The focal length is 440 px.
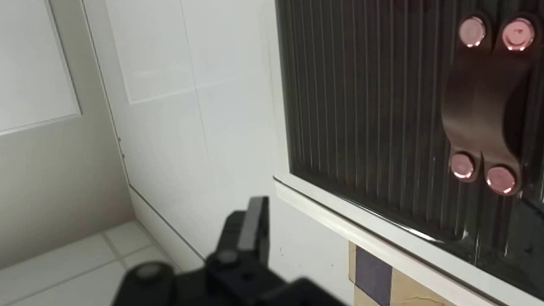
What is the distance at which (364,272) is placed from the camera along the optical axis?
382 mm

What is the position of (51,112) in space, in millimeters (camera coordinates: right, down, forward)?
(-909, -168, 1896)

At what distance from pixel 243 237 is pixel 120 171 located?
80.91 inches

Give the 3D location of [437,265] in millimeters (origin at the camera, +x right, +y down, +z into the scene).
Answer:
(112, 76, 289)

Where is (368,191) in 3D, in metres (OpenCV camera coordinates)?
(0.073, 0.030, 0.330)

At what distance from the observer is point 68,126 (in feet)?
6.331

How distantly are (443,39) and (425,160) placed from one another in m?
0.077

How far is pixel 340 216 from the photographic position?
1.204 feet

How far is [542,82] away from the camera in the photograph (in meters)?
0.199

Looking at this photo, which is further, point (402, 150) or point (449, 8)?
point (402, 150)

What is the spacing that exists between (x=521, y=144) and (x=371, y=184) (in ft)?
0.408

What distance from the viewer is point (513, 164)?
214 mm

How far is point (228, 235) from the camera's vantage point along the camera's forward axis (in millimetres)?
130

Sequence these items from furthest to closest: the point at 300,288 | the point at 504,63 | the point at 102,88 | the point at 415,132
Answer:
1. the point at 102,88
2. the point at 415,132
3. the point at 504,63
4. the point at 300,288

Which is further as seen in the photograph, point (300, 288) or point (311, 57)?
point (311, 57)

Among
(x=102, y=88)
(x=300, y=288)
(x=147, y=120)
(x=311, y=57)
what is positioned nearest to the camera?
(x=300, y=288)

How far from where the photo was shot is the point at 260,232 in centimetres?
13.0

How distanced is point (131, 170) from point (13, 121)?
481mm

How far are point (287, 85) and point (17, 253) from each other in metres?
1.943

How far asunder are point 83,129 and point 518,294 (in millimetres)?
1970

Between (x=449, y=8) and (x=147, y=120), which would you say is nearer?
(x=449, y=8)

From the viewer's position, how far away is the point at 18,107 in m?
1.835

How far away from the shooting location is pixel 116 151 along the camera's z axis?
2.043 m
